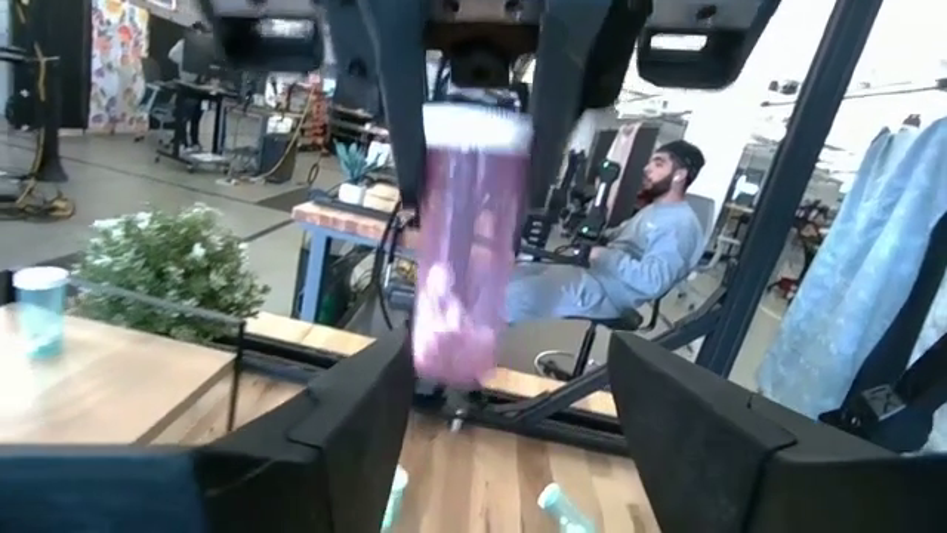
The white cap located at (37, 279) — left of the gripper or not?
Yes
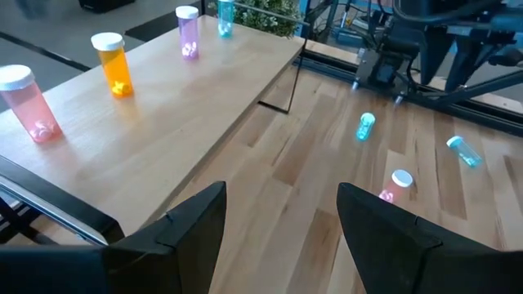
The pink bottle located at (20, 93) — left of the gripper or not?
Yes
